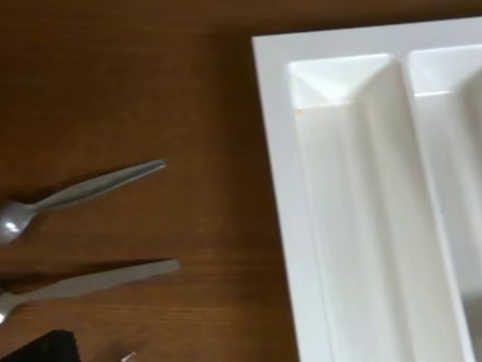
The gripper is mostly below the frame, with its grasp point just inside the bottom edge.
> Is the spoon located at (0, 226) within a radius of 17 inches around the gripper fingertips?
Yes
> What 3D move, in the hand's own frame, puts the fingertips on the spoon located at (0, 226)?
7.3 inches left, then 2.6 inches down, then 6.6 inches forward
